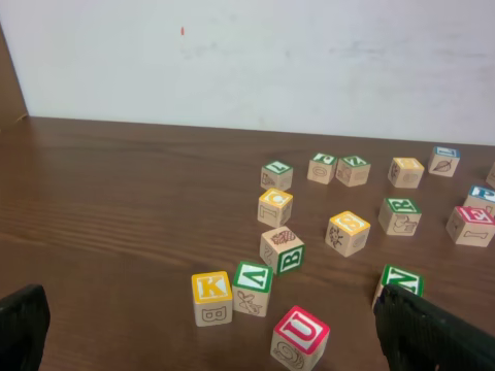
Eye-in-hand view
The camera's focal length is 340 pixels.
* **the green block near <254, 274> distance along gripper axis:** 0.15 metres
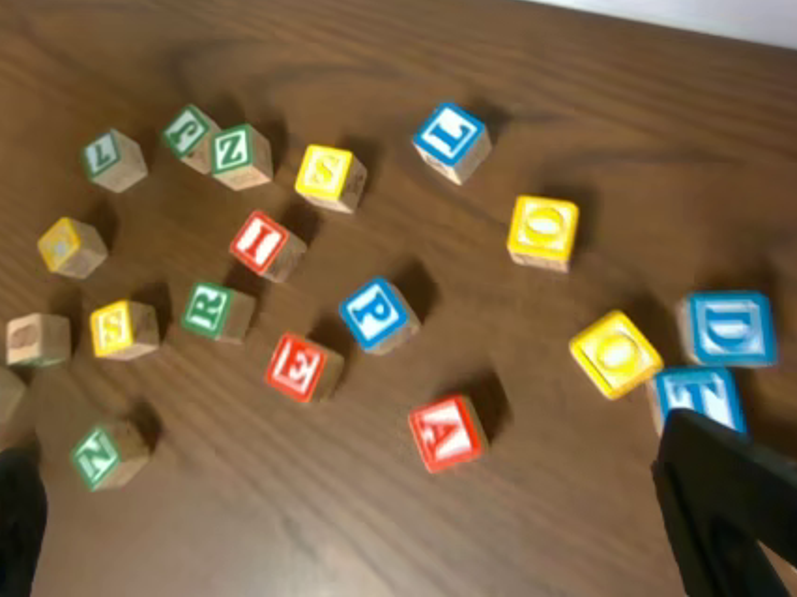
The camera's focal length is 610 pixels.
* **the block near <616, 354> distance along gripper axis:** 0.17 metres
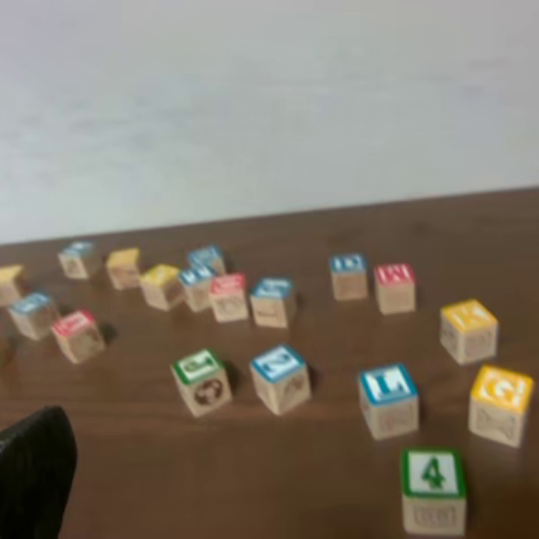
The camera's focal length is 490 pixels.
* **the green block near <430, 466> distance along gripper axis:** 0.11 metres
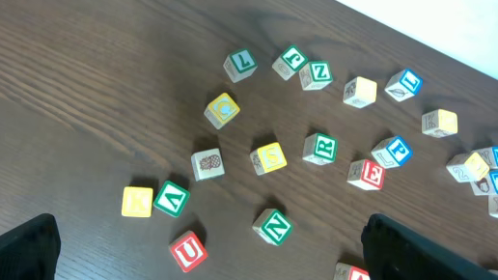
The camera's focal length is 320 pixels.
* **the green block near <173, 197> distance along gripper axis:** 0.20 metres
